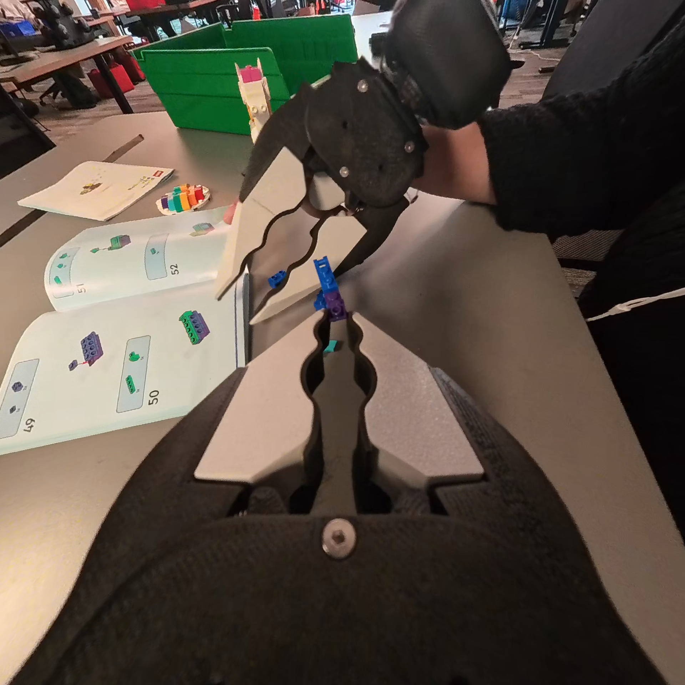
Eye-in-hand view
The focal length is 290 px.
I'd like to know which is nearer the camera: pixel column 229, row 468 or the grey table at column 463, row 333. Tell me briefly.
Pixel column 229, row 468, by the look of it.
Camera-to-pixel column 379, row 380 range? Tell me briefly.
Roughly 9.1 cm from the viewpoint.
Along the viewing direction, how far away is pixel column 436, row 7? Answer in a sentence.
I'd estimate 8.7 cm.
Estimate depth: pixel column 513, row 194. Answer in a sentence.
I'd estimate 26.2 cm.
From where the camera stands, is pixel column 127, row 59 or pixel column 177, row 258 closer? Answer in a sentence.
Pretty sure it's pixel column 177, row 258.
